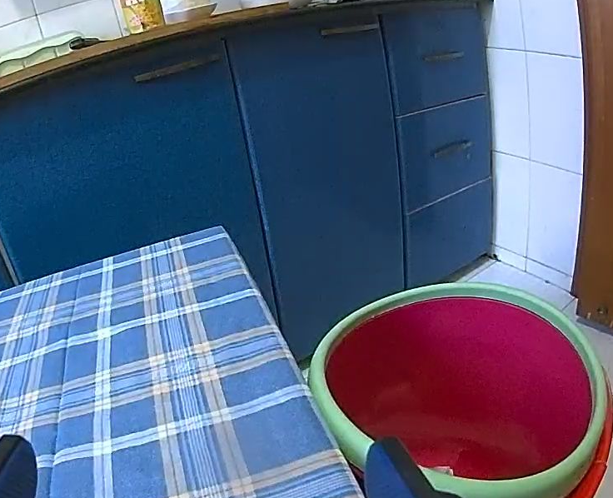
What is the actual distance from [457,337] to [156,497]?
32.9 cm

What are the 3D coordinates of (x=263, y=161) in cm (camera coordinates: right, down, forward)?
(-7.7, -16.4, 95.1)

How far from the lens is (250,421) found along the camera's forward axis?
328mm

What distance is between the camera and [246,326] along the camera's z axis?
1.418 ft

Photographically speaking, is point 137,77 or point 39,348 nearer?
point 39,348

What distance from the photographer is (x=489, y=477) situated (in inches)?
19.65

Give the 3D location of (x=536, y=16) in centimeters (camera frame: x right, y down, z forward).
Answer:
(60.1, -58.7, 110.4)

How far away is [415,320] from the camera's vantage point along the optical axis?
1.598 ft

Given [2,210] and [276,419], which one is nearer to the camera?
[276,419]

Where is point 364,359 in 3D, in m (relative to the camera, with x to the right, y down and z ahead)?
(0.056, 0.101, 0.469)

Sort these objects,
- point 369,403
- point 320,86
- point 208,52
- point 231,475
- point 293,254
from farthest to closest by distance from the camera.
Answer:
point 293,254 → point 320,86 → point 208,52 → point 369,403 → point 231,475

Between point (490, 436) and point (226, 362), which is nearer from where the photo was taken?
point (226, 362)

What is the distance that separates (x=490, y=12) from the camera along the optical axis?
1.20 meters

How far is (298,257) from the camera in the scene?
3.514ft

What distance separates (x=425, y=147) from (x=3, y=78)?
92.4 cm

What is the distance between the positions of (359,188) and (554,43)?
644mm

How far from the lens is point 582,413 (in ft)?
1.18

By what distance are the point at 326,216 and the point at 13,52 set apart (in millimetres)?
803

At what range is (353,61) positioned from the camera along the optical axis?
39.72 inches

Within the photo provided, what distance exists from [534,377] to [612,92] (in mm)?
799

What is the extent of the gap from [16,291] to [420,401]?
1.643 feet

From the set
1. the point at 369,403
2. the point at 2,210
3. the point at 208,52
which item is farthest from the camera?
the point at 208,52

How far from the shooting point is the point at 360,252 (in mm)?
1175
